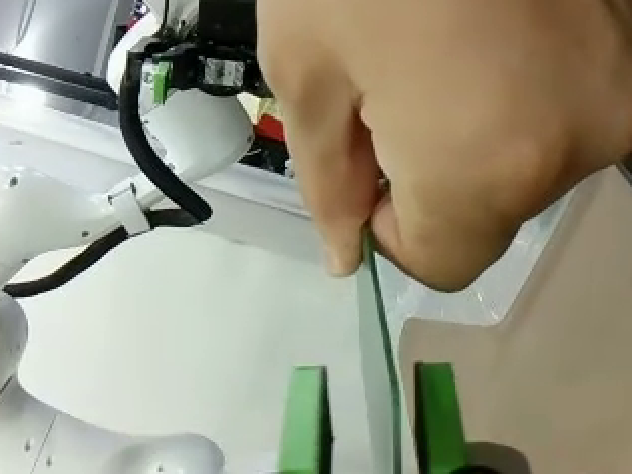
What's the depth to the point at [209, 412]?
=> It's roughly 2.09 m from the lens.
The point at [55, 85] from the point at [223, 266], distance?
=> Roughly 0.77 m.
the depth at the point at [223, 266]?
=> The point at [223, 266] sits about 1.88 m away.
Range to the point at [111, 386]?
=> The point at [111, 386] sits about 2.06 m away.
